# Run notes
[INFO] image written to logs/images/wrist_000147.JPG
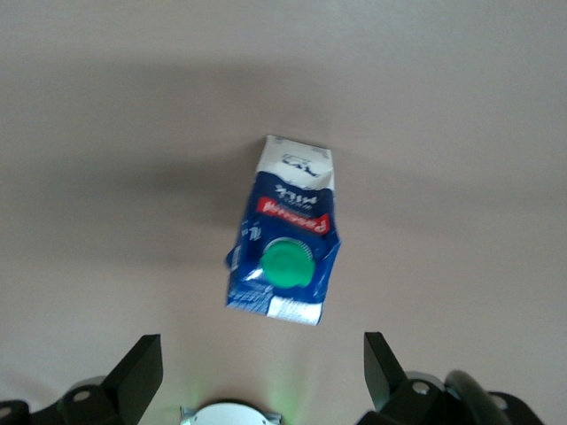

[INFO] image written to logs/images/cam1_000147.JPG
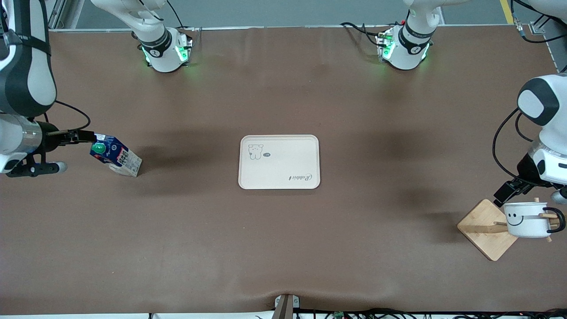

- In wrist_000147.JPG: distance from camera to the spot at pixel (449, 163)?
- Around 407 millimetres.
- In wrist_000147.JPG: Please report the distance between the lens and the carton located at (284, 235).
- Around 239 millimetres.
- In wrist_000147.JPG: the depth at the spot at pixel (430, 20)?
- Around 340 millimetres.
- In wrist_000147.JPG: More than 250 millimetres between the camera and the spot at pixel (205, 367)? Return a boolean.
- True
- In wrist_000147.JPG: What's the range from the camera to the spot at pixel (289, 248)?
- Around 230 millimetres.
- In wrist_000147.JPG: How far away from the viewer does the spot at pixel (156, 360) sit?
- Around 144 millimetres.
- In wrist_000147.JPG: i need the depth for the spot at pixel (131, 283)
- Around 494 millimetres.
